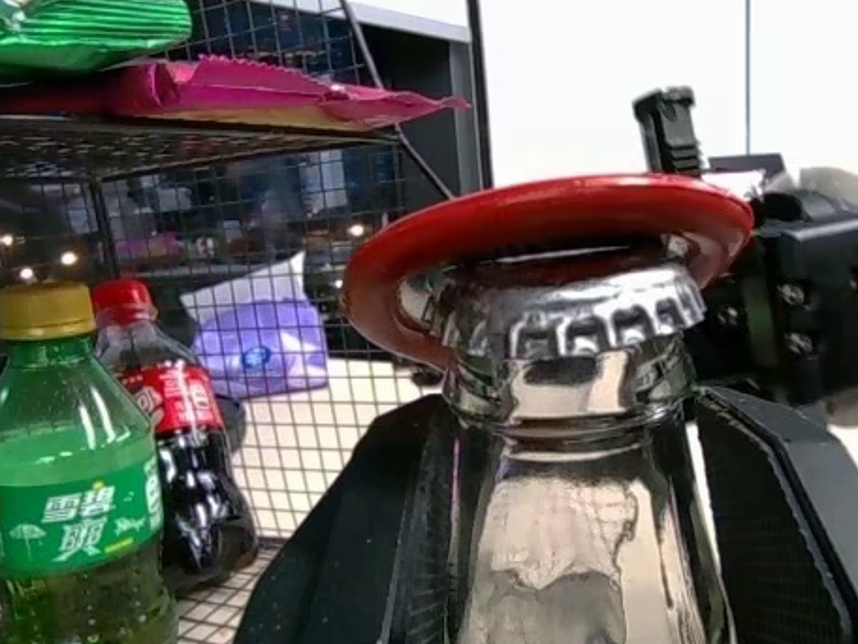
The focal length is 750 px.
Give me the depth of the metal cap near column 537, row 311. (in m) 0.075 m.
